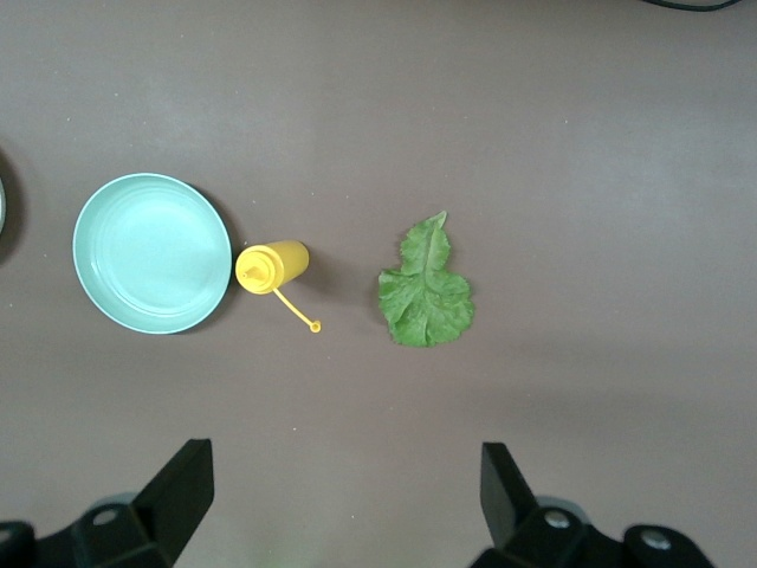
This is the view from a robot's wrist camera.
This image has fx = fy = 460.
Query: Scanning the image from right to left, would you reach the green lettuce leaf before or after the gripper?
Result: Before
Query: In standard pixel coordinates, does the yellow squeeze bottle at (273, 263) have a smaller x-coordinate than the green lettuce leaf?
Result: Yes
